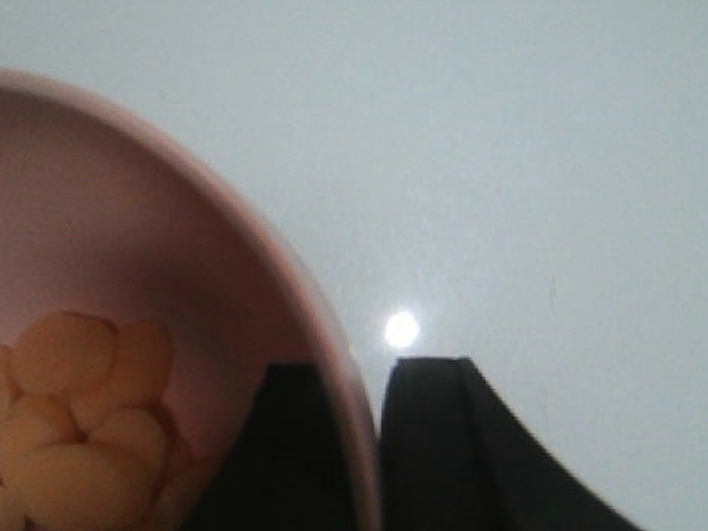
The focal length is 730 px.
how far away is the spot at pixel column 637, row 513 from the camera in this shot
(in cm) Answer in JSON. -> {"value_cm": 32.4}
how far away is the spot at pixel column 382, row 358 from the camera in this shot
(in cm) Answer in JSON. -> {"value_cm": 35.9}
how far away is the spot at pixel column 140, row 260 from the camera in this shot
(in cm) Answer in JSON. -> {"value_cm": 15.2}
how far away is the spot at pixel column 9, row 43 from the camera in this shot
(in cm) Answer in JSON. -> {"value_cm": 47.0}
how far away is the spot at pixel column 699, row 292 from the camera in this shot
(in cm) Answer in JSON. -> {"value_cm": 38.6}
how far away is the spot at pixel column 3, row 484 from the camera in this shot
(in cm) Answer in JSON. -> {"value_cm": 15.2}
